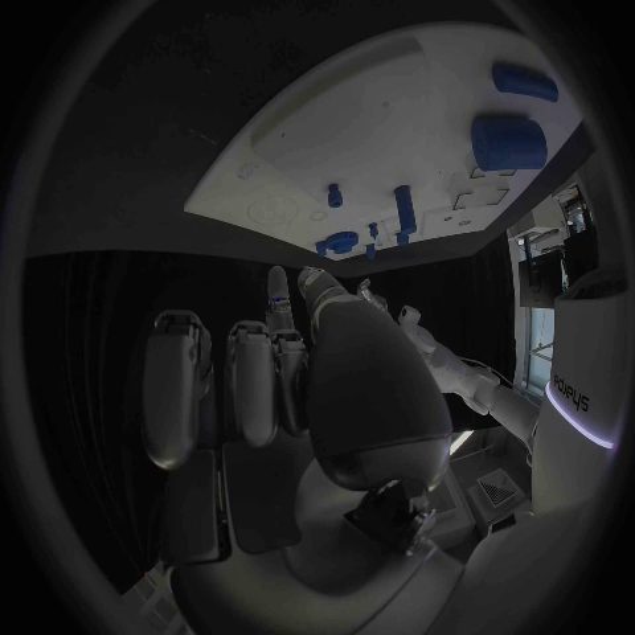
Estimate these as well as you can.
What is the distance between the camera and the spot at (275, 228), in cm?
It's roughly 23.9 cm from the lens.
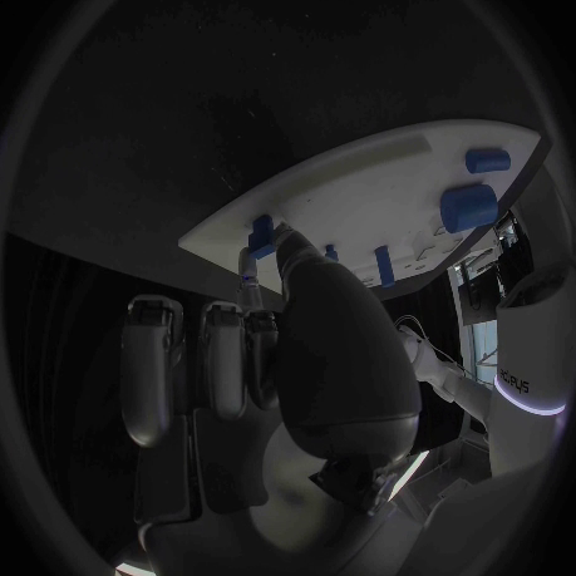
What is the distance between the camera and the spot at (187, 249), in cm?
It's roughly 15.9 cm from the lens.
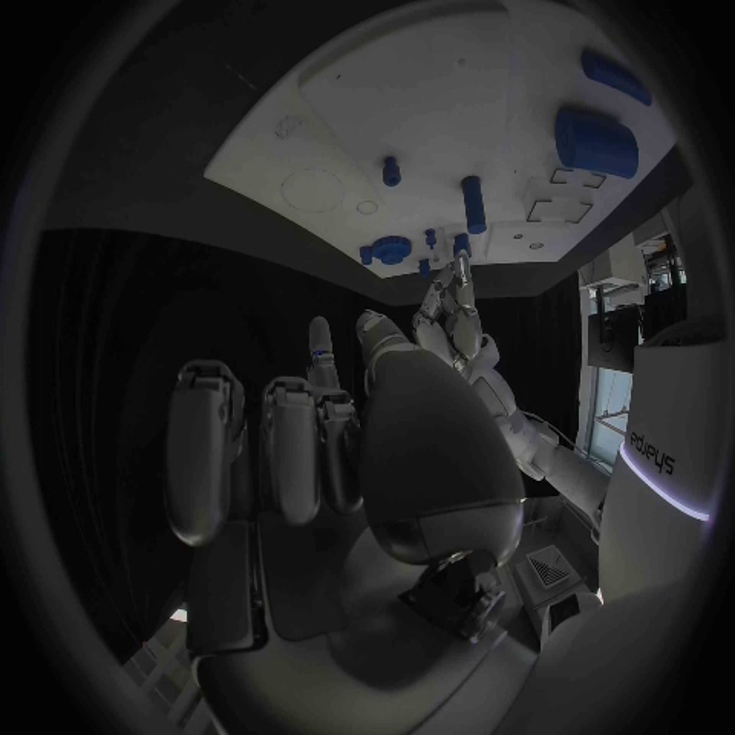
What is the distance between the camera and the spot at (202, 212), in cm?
It's roughly 16.2 cm from the lens.
